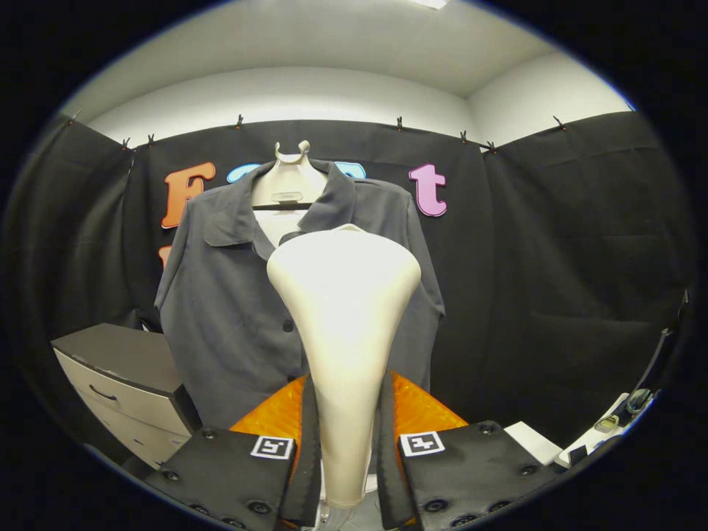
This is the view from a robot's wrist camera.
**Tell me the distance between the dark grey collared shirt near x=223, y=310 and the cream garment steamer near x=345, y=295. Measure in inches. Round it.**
About 11 inches, straight-line.

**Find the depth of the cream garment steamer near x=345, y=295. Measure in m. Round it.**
The camera is 0.14 metres from the cream garment steamer near x=345, y=295.

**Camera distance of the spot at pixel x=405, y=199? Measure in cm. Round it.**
39 centimetres.

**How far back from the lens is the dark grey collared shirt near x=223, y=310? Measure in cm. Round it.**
Looks like 33 centimetres.

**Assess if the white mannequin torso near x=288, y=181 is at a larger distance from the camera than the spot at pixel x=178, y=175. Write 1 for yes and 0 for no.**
0

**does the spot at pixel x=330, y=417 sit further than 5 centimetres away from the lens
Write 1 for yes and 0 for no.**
1

